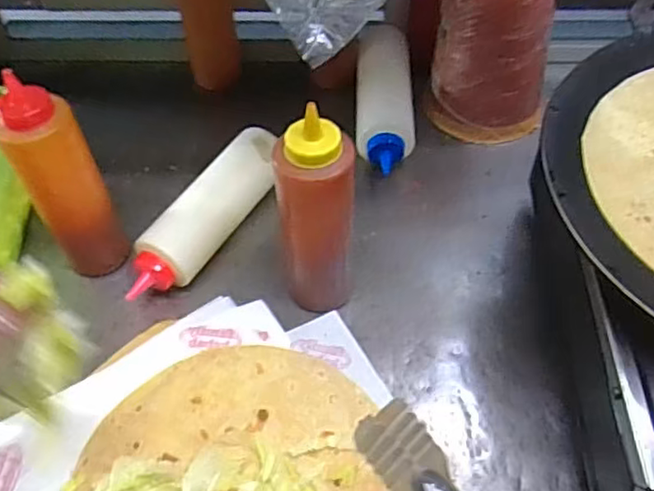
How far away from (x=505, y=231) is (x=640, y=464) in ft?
0.947

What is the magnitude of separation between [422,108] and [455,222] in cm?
16.9

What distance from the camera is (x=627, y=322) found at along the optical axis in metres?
0.401

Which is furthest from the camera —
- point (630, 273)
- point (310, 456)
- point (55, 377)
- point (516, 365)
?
point (516, 365)

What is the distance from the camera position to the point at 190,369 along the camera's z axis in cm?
52.4

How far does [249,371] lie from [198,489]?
4.10 inches

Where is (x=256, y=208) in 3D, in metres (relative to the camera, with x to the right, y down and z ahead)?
(-0.071, -0.037, 0.627)

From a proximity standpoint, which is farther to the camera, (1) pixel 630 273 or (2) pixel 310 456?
(2) pixel 310 456

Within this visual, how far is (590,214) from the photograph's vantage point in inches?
16.36

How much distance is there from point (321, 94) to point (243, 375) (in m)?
0.364

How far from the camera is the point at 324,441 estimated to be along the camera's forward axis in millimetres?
482

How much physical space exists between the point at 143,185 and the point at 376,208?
0.259 metres

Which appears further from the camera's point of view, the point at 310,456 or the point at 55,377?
the point at 310,456

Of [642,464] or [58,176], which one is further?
[58,176]

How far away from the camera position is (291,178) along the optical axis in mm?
446

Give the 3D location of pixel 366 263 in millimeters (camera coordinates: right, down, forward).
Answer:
(38, 17, 597)

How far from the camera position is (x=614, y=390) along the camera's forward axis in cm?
39.7

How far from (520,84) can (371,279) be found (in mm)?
258

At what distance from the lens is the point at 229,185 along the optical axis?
1.945 feet

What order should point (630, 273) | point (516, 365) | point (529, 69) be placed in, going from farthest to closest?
point (529, 69)
point (516, 365)
point (630, 273)

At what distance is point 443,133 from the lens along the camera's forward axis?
709mm

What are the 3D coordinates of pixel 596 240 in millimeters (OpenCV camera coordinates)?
(173, -3, 399)

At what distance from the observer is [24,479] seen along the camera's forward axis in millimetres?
474
